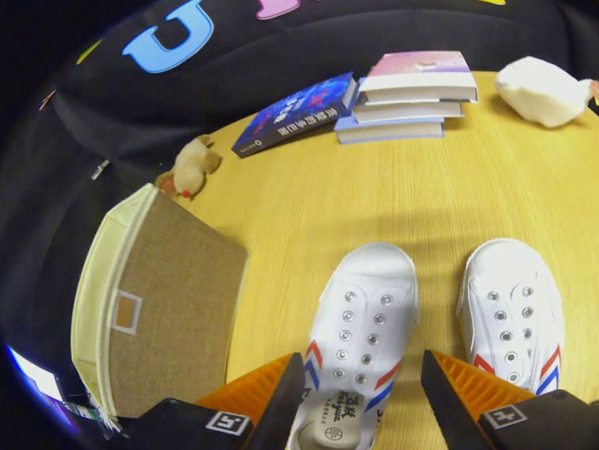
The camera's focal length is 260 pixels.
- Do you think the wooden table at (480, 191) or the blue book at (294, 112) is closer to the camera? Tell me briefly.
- That would be the wooden table.
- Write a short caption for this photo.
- Sneakers, books and a bin on a table
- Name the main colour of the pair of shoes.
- The shoes are mainly white.
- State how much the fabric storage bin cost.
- I can't tell from the photo how much the bin cost.
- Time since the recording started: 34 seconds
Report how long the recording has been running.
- The recording has been running for 34 seconds.
